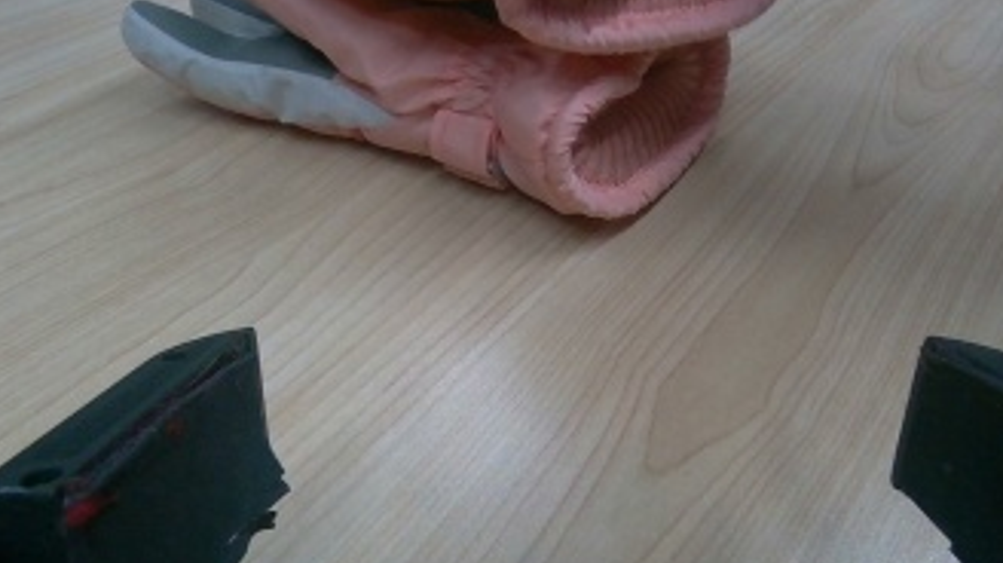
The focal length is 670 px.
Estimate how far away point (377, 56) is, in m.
0.207
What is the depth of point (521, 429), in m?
0.152
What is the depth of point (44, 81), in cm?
28.3
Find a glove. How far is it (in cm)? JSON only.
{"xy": [579, 130], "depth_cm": 18.2}
